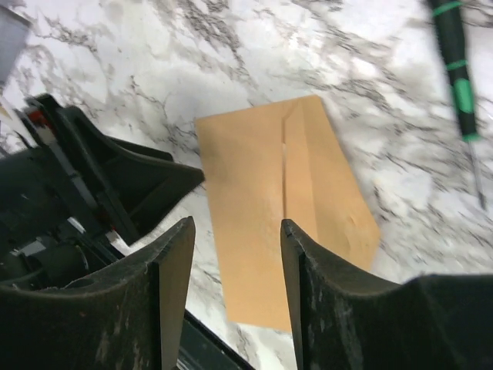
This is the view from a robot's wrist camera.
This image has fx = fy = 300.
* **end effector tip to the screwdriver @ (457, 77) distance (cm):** 17
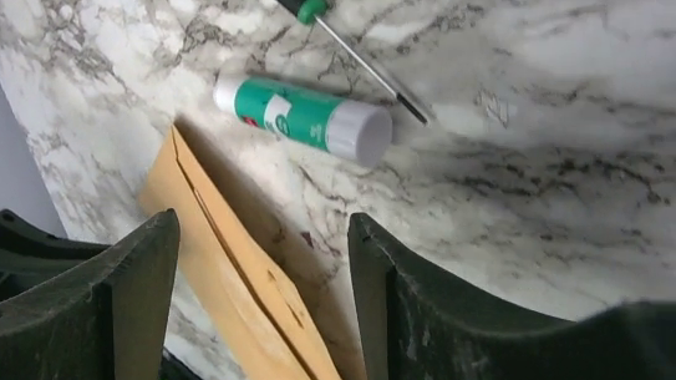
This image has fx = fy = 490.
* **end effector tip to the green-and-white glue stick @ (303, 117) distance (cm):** 4
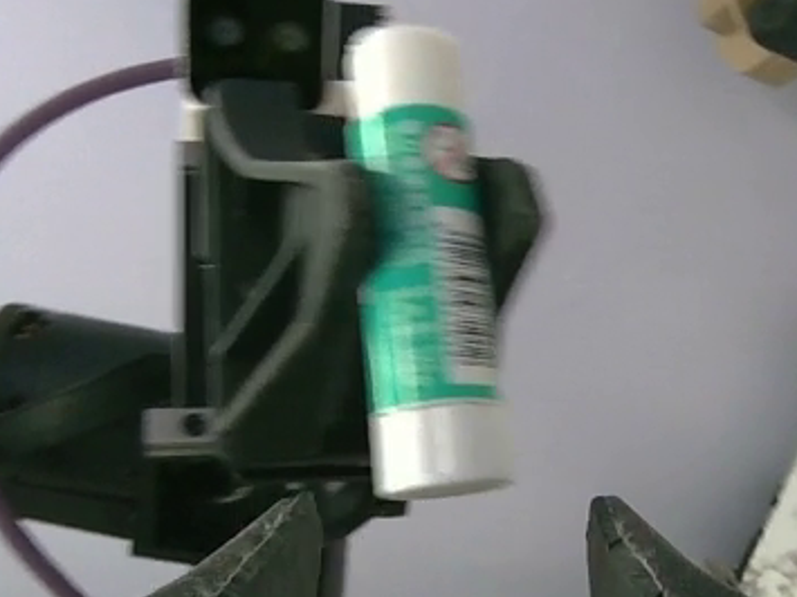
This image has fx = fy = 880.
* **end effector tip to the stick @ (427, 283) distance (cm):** 4
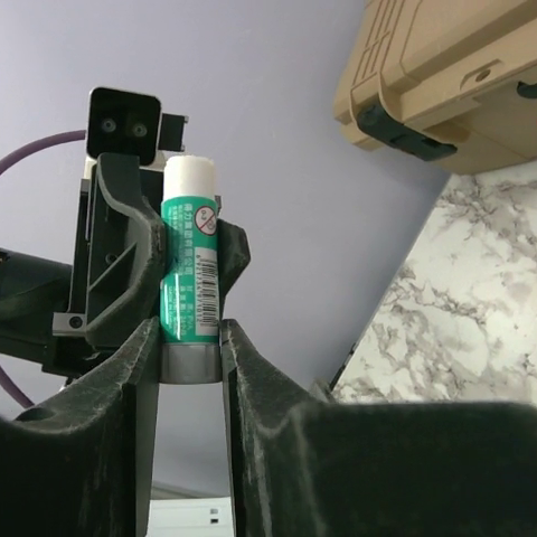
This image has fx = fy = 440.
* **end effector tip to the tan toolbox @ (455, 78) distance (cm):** 37
